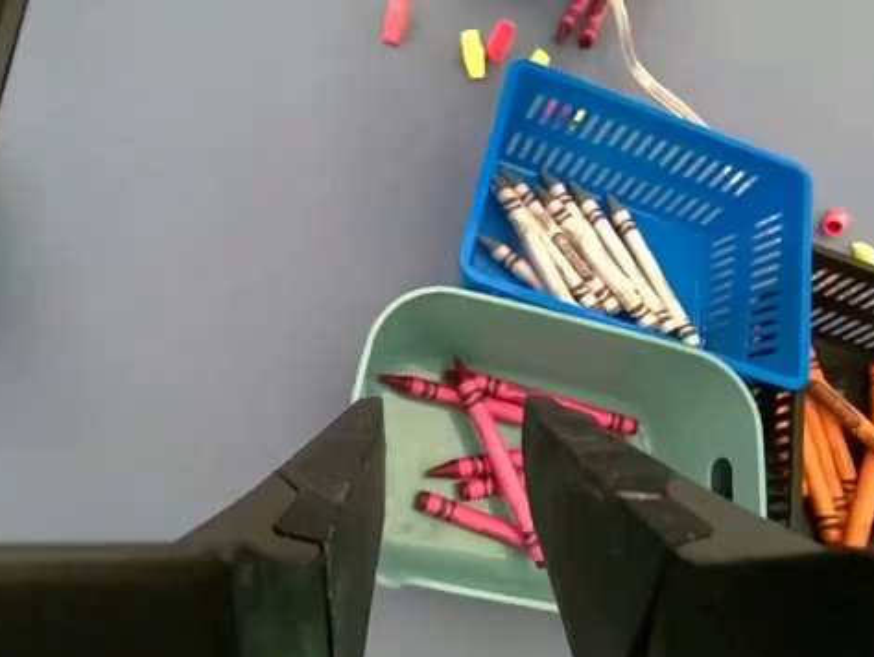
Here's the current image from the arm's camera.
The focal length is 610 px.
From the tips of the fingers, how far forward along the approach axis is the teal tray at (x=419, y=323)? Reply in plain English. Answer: 12.7 centimeters from the fingertips.
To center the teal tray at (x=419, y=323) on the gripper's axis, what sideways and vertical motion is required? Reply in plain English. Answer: The gripper should go 0.4 centimeters to the left and 2.4 centimeters down.
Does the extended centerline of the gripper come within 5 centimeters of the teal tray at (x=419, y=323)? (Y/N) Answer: Y
